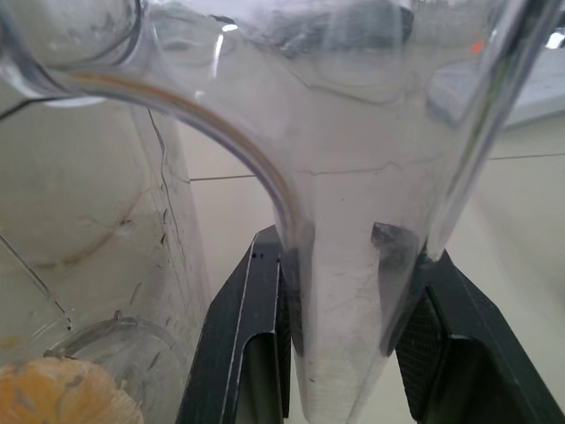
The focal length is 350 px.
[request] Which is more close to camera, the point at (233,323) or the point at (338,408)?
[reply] the point at (233,323)
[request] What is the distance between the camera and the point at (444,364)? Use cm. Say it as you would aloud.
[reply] six centimetres
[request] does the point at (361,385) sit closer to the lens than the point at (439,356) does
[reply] no
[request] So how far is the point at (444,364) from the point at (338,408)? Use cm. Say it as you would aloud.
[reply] four centimetres
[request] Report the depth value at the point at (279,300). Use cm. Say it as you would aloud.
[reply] seven centimetres
